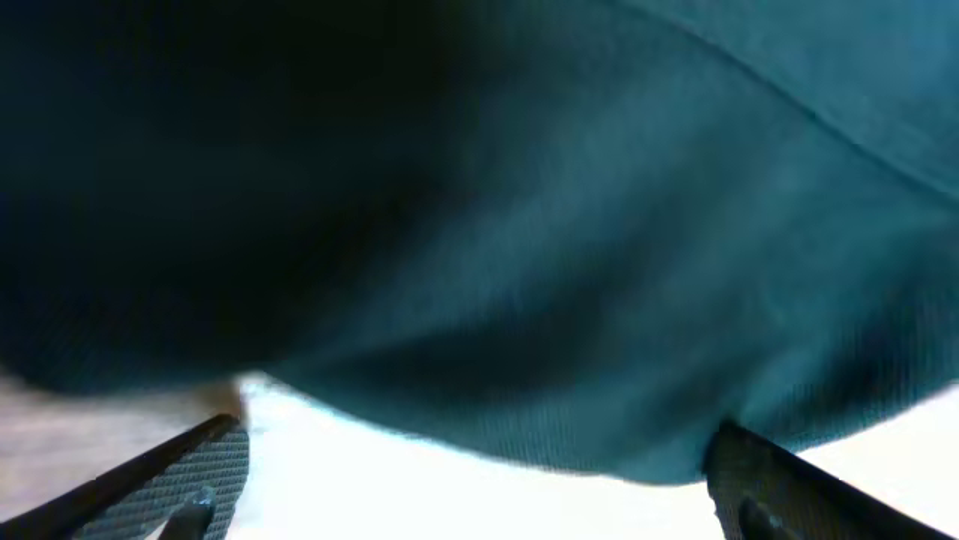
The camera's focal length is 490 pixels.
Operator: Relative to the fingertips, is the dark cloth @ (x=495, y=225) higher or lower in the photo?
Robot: higher
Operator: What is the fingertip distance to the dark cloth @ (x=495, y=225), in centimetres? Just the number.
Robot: 4.5
